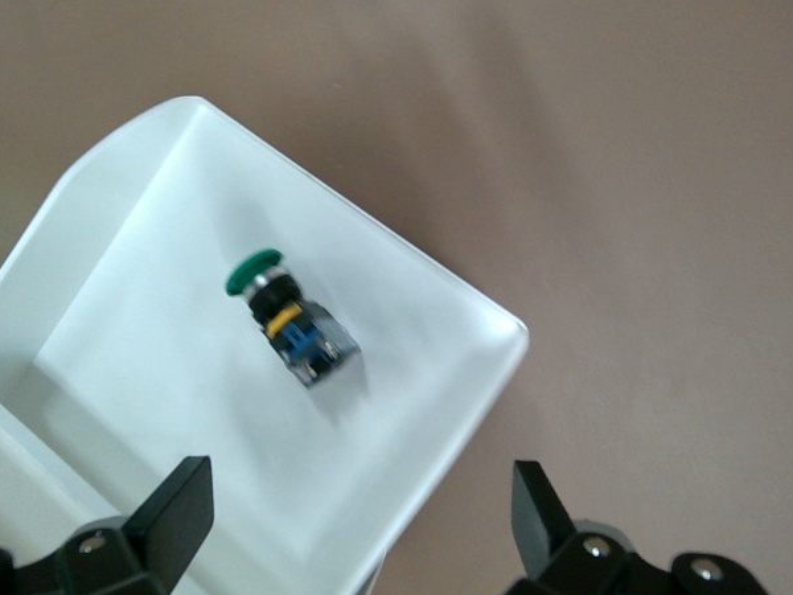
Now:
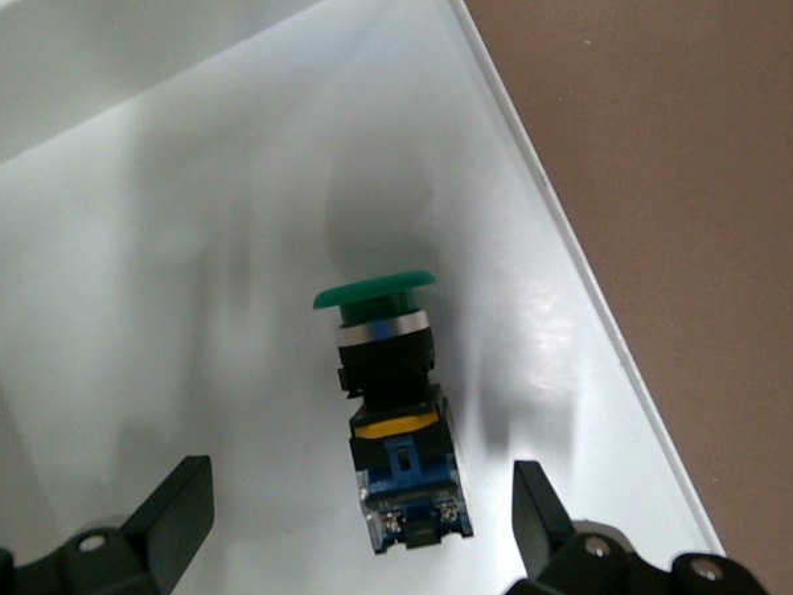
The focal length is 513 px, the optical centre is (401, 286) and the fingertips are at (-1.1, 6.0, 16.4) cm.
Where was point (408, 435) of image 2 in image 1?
[290, 322]
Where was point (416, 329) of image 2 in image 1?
[280, 276]
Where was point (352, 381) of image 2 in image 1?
[260, 316]
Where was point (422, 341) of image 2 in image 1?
[284, 280]
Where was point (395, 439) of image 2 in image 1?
[285, 327]
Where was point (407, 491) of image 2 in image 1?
[305, 349]
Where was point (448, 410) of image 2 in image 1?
[316, 307]
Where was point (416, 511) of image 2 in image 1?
[315, 358]
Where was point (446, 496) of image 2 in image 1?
[322, 342]
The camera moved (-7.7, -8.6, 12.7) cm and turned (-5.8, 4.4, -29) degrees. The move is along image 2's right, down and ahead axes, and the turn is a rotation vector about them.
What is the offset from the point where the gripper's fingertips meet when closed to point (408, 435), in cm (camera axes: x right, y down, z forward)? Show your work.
In image 1: (290, 322)
Lens distortion: small
With the camera's turn undone = (290, 322) rotated by (5.8, -4.4, 29) degrees = (259, 203)
Shift in y = 203 - 435 = -232 px
Pixels from centre = 203 - 286 = -83 px
Depth = (focal length * move down - pixels from centre * move ahead) / shift = (513 * (-8.6) - (-83) * 12.7) / (-232) = (-4411.8 - (-1054.1)) / (-232) = -3357.7 / (-232) = 14.5 cm
Right of the camera = (x - centre x) * depth / focal length = (408 - 401) * 14.5 / 513 = 0.2 cm
Down from the camera = (y - centre y) * depth / focal length = (435 - 286) * 14.5 / 513 = 4.2 cm
Offset = (right, down, depth) - fingertips = (0.2, 4.2, 14.5) - (-1.1, 6.0, 16.4) = (1.3, -1.8, -1.9) cm
Between the fingers? no
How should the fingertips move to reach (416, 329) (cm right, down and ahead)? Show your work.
In image 1: (280, 276)
Lens distortion: small
With the camera's turn undone = (280, 276) rotated by (5.8, -4.4, 29) degrees = (271, 156)
Shift in y = 156 - 329 = -173 px
Pixels from centre = 156 - 286 = -130 px
Depth = (focal length * move down - pixels from centre * move ahead) / shift = (513 * (-8.6) - (-130) * 12.7) / (-173) = (-4411.8 - (-1651)) / (-173) = -2760.8 / (-173) = 16.0 cm
Right of the camera = (x - centre x) * depth / focal length = (416 - 401) * 16.0 / 513 = 0.5 cm
Down from the camera = (y - centre y) * depth / focal length = (329 - 286) * 16.0 / 513 = 1.3 cm
Offset = (right, down, depth) - fingertips = (0.5, 1.3, 16.0) - (-1.1, 6.0, 16.4) = (1.6, -4.7, -0.4) cm
Between the fingers? no
